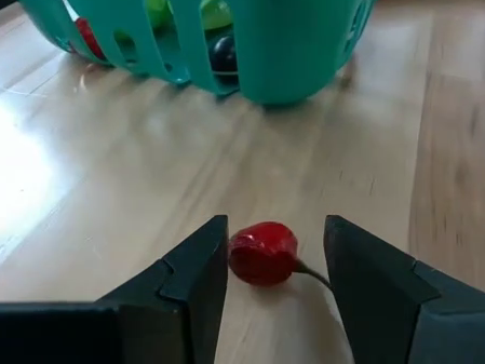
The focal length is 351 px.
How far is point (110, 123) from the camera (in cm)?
17.8
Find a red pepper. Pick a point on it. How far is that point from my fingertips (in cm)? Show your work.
Where the fingertips would meet: at (282, 234), depth ≈ 11.0 cm
Red pepper: at (262, 252), depth ≈ 10.8 cm
Forward = object depth - fingertip depth = 10.8 - 11.0 = -0.2 cm
Right of the fingertips ≈ -0.7 cm
Down from the fingertips ≈ 0.5 cm
Straight-line distance = √(forward² + right² + down²) = √((-0.2)² + (-0.7)² + 0.5²) = 0.9 cm
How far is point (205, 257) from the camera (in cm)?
7.5
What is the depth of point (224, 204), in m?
0.141
